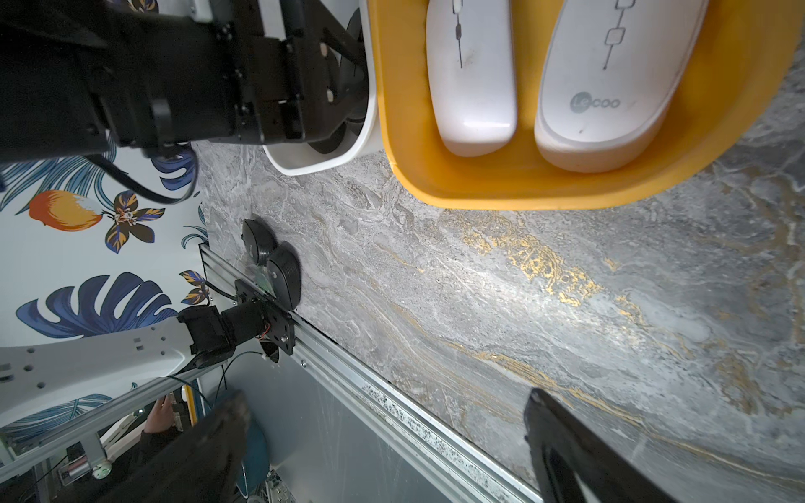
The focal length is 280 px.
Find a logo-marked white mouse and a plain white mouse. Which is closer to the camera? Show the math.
Logo-marked white mouse: at (609, 86), depth ~ 13.1 cm
Plain white mouse: at (470, 78), depth ~ 17.2 cm
Compare the depths: 13.1 < 17.2
Closer to the camera: logo-marked white mouse
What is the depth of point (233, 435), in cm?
8.6
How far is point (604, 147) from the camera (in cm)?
14.1
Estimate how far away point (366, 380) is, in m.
0.37
